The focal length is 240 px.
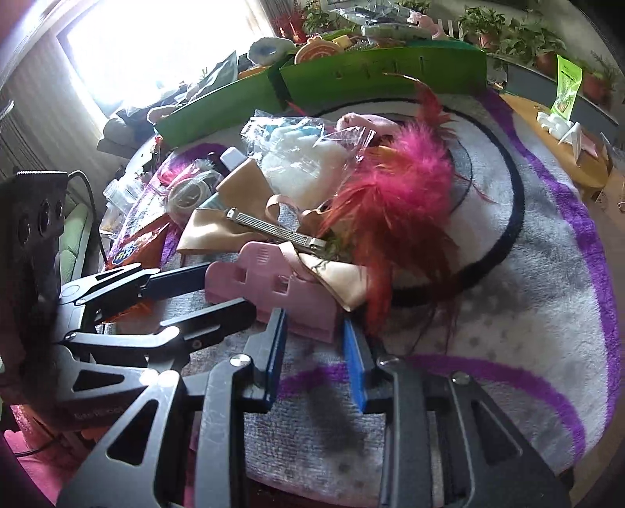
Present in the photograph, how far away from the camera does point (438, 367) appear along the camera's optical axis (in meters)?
0.096

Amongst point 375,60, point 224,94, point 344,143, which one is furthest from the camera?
point 224,94

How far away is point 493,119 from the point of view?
0.579 ft

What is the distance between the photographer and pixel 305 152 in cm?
14.2

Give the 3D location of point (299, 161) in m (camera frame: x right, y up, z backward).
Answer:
(-0.009, 0.059, -0.146)

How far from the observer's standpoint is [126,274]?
13.6 cm

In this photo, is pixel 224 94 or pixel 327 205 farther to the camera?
pixel 224 94

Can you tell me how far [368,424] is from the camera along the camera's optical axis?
0.091 metres

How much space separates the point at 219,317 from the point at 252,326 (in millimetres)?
32

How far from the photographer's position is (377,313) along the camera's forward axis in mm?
100

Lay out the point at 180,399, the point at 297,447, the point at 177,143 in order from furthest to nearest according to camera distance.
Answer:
1. the point at 177,143
2. the point at 297,447
3. the point at 180,399

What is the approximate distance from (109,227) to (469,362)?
36.59 inches

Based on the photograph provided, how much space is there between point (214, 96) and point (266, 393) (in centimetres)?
38.1

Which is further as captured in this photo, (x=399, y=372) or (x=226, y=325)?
(x=226, y=325)

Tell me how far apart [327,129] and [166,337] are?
0.487 feet

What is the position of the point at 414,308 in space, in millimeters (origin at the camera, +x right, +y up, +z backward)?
(53, -28, -116)

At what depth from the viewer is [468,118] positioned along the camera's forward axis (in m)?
0.187

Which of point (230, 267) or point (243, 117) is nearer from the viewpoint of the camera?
point (230, 267)

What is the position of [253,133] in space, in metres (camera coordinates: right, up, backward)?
(-0.055, 0.110, -0.194)

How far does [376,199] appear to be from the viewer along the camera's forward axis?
0.090 m

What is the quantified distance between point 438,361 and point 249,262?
117 millimetres

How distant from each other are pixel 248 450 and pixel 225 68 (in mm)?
500

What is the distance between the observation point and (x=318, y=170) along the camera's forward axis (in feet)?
0.456
